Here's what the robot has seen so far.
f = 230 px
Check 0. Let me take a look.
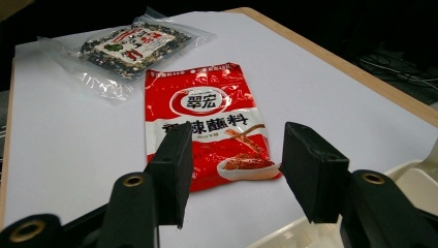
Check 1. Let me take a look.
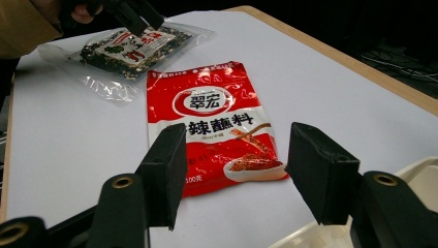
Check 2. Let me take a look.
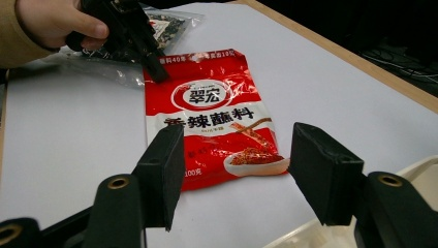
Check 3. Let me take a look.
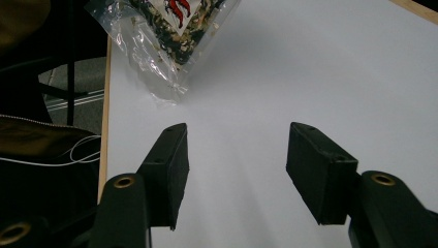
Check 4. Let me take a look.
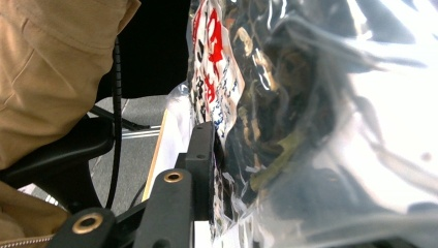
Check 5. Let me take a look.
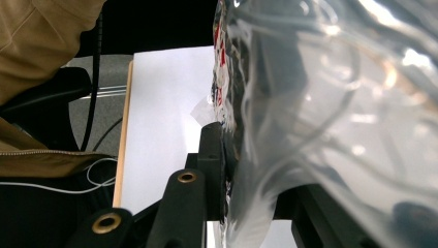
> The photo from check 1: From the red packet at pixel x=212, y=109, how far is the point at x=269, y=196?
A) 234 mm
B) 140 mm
B
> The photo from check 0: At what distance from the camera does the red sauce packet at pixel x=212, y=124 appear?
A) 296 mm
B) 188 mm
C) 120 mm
A
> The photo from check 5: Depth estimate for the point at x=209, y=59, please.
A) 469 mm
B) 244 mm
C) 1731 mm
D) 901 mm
A
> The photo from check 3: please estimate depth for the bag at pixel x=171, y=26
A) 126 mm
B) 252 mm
B
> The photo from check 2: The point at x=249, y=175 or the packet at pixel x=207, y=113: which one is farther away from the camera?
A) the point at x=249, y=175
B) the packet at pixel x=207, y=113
B
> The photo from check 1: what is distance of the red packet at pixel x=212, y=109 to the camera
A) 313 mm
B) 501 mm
A
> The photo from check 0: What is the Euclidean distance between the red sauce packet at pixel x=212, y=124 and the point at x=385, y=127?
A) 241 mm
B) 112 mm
A
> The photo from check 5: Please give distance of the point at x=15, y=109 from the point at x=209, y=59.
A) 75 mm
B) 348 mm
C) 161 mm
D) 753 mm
B
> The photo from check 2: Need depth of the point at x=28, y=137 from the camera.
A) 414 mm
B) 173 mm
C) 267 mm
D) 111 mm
C
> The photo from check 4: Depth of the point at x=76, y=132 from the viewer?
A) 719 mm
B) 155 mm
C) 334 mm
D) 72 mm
C
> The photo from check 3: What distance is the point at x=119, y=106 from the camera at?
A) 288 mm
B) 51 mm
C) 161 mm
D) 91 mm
A
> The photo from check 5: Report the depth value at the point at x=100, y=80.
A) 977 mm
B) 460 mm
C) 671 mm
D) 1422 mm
D
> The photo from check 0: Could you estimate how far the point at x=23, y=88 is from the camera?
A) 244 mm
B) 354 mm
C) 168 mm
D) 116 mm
B
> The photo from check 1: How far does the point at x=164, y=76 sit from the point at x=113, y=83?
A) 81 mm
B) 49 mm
A
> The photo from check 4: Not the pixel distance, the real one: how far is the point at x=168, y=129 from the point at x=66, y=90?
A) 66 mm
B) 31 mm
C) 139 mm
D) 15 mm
C
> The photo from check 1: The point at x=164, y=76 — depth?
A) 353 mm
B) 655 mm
A
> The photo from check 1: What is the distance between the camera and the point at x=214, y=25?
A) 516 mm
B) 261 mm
A
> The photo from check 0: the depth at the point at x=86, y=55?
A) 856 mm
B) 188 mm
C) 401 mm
C
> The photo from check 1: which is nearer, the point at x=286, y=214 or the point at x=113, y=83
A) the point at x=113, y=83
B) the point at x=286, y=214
B
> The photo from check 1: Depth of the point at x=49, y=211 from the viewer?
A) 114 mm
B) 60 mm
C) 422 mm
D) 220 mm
D
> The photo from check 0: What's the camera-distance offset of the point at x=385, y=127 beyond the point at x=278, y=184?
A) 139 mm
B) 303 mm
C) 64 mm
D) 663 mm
C
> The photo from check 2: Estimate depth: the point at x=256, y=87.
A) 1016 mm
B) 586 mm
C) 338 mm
C
